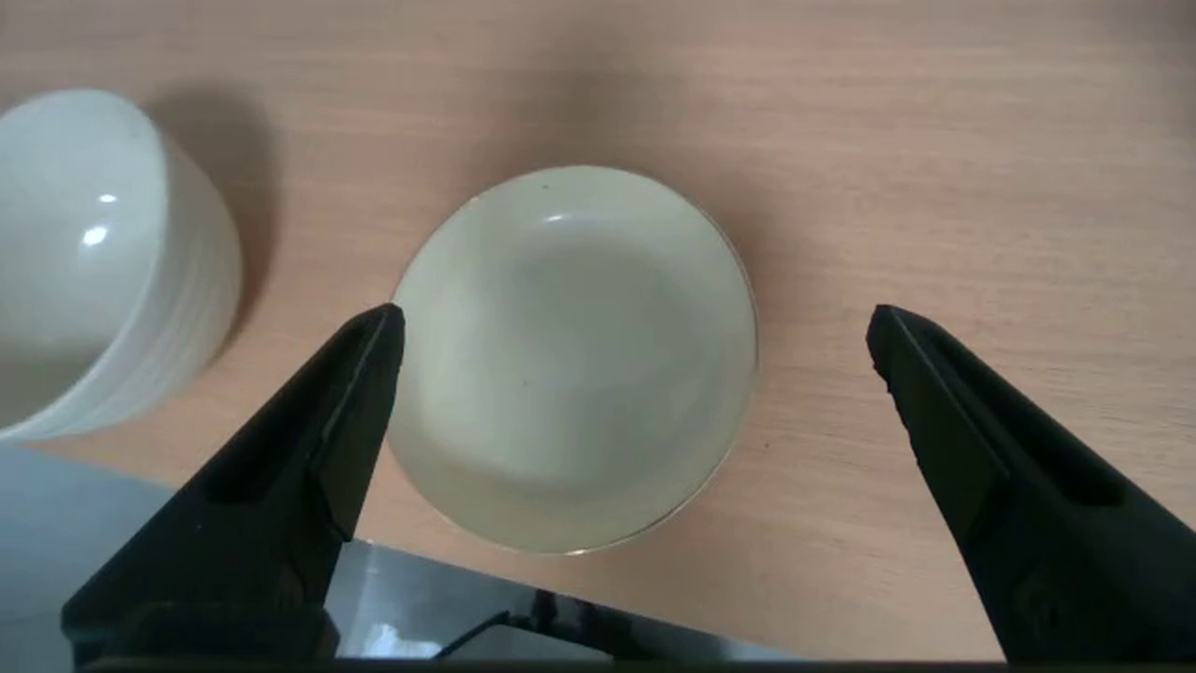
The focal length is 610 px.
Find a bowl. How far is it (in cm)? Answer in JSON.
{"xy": [574, 296], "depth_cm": 25.9}
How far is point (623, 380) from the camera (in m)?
0.246
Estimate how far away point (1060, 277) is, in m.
0.217
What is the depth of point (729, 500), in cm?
23.4
